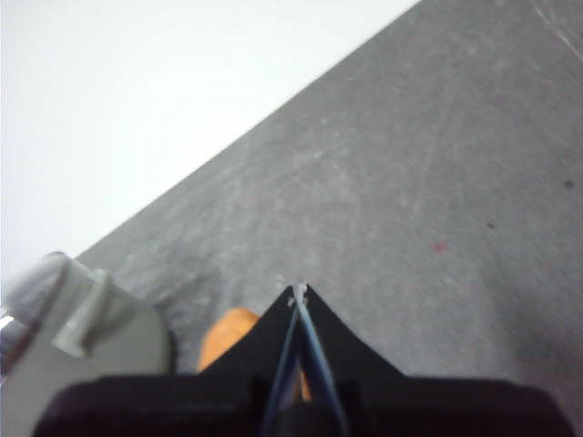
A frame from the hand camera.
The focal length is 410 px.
At what distance from the camera does the spot at (285, 35) appear?
=> Approximately 70.8 cm
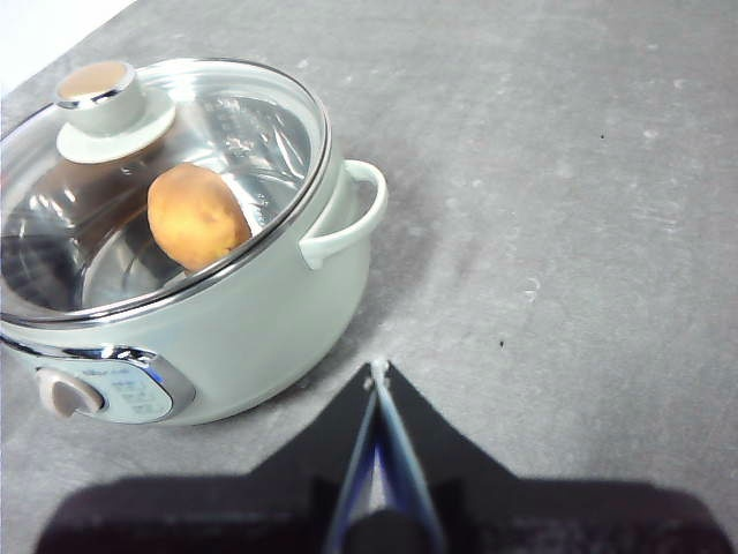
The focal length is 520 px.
At what distance from the camera does the potato at (197, 215) appear?
=> Approximately 34.5 cm
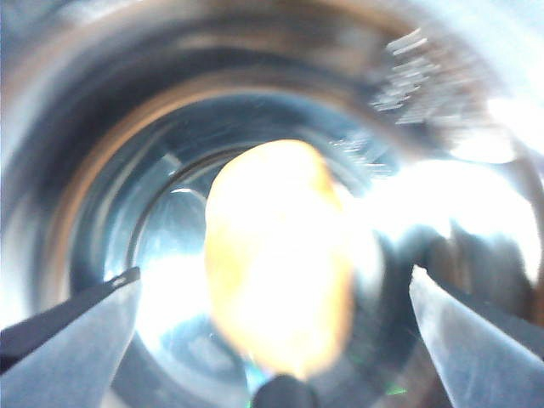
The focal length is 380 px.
At what distance from the camera does the pot at (93, 170) appear?
=> Approximately 17.9 cm
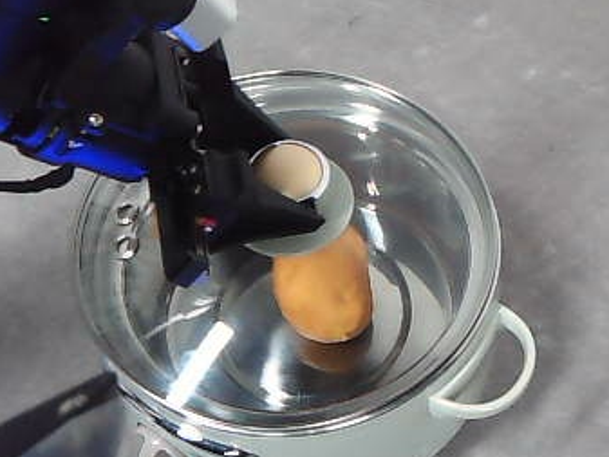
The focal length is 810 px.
At what distance from the camera does the spot at (250, 345) appear?
=> Approximately 54.8 cm
